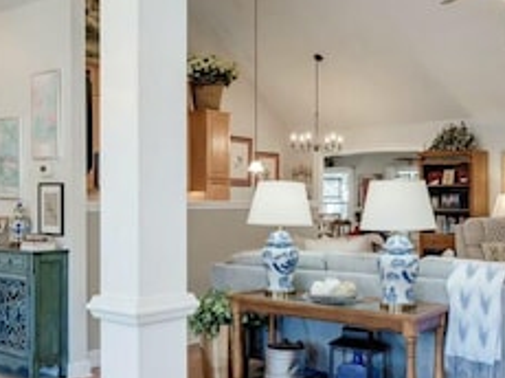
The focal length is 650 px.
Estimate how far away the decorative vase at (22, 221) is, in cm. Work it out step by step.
Endpoints: (20, 200), (16, 242)
Physical size ≈ 31.5 cm
Size in pixels = √((20 - 16)² + (242 - 200)²) = 42 px
Depth = focal length · physical size / size in pixels = 650 · 31.5 / 42 = 487.5 cm
